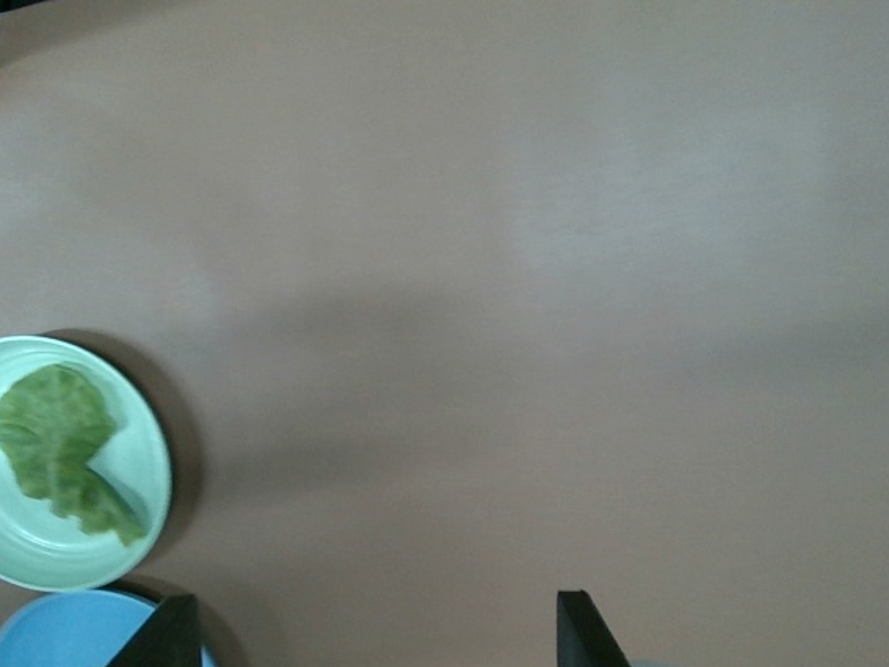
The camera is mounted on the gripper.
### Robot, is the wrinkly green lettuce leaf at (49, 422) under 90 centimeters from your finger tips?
yes

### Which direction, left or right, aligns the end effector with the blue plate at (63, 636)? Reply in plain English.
Compared with the jaws, the blue plate at (63, 636) is off to the left.

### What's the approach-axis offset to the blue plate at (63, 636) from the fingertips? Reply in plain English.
For the fingertips to be even with the blue plate at (63, 636), the arm must advance 30.3 centimeters.

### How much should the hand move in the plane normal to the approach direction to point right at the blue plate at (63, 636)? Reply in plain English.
The in-plane displacement from the gripper axis to the blue plate at (63, 636) amounts to 27.4 centimeters to the left and 18.3 centimeters down.

